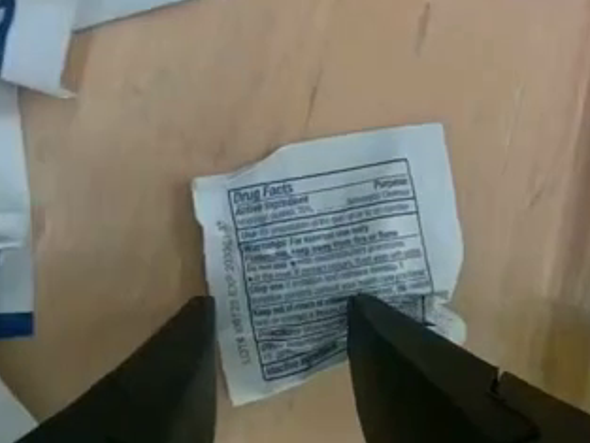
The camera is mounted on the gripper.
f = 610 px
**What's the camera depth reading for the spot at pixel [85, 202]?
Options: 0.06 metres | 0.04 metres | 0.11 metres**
0.11 metres

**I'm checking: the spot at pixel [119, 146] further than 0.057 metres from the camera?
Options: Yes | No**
Yes

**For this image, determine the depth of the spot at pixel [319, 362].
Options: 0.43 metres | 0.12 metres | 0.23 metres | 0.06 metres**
0.12 metres

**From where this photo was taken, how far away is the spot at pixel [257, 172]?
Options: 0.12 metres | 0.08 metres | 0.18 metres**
0.12 metres

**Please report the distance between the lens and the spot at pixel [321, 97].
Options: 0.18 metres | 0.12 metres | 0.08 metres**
0.12 metres

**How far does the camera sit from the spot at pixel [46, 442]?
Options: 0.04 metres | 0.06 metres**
0.06 metres

